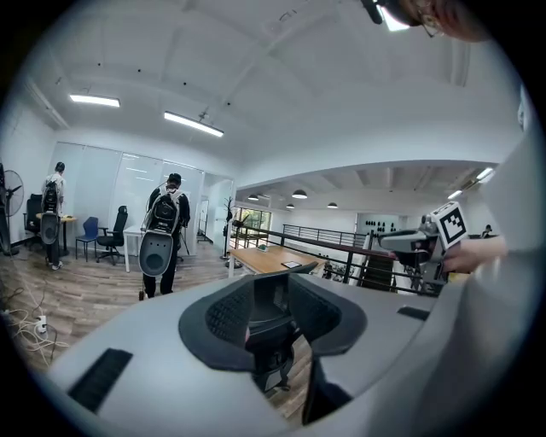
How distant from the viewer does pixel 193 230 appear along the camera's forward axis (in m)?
3.129

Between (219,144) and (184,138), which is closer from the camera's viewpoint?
(184,138)

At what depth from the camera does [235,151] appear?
12.546 ft

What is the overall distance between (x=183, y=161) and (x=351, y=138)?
12.193 feet

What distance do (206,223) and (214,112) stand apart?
402.3cm

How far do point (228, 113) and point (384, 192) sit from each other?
7.376m

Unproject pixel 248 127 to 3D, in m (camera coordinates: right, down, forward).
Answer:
(-0.633, -2.383, 3.060)

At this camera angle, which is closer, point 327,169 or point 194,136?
point 327,169

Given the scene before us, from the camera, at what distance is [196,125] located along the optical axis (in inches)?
78.75

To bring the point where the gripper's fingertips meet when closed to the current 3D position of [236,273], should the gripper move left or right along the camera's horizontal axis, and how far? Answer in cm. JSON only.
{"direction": "left", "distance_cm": 79.3}

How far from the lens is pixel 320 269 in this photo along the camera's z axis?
1.620 m

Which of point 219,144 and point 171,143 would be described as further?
point 219,144

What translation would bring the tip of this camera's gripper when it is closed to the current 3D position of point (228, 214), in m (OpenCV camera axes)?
(-1.242, -0.081, 3.401)

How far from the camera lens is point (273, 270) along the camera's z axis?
1.236 meters

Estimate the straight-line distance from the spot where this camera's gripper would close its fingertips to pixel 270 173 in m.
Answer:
3.013

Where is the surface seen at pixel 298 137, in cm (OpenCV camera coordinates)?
(55.8, -167.2, 249.2)

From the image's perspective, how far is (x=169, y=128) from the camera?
2351 millimetres

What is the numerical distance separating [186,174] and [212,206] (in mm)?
2055

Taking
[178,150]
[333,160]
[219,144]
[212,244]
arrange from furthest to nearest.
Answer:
[212,244] → [219,144] → [178,150] → [333,160]

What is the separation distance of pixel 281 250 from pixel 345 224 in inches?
233.16

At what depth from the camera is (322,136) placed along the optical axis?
208.1 centimetres

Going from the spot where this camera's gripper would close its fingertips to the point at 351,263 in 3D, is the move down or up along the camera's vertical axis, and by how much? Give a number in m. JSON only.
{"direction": "down", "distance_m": 0.616}

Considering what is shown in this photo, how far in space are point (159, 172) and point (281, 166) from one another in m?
2.907

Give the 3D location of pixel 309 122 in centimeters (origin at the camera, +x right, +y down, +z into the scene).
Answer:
(78.8, -198.3, 233.4)

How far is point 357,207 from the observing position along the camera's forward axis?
612.3 cm

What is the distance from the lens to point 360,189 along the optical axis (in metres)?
6.082

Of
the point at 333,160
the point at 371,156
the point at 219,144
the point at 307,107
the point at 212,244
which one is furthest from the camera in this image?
the point at 212,244
